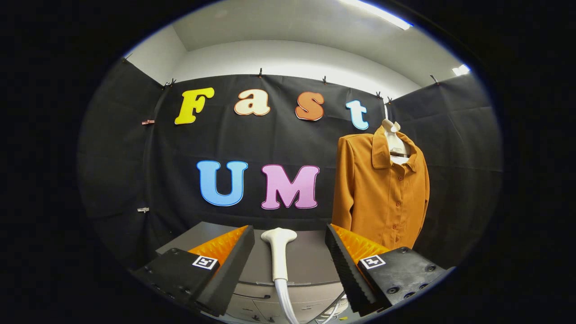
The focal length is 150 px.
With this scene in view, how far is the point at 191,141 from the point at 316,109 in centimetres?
89.6

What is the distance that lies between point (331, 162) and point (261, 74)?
90.5cm

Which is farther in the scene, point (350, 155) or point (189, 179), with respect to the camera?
point (189, 179)

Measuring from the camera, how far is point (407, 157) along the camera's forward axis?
0.423 m

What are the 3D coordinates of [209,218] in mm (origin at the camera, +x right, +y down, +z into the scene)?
(-529, 376, 790)

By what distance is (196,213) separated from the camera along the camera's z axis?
0.777 metres

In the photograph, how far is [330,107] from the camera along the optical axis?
998 millimetres

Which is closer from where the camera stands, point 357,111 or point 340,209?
point 340,209

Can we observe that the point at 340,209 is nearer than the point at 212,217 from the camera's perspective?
Yes

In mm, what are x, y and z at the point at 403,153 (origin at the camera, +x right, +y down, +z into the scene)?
(407, -60, 421)

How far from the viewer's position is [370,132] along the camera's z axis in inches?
42.31

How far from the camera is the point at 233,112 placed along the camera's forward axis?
839mm

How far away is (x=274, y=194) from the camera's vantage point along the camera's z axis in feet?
2.874

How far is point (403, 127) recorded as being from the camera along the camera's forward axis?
3.215 ft

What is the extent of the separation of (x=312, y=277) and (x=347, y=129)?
106.1 centimetres

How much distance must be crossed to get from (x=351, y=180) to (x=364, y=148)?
12.1cm

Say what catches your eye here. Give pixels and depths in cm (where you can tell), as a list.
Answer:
- orange-brown buttoned shirt [382, 193]: 38.5 cm
- grey worktop [306, 258]: 33.4 cm
- pale hanger [396, 144]

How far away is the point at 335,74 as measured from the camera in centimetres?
104.4
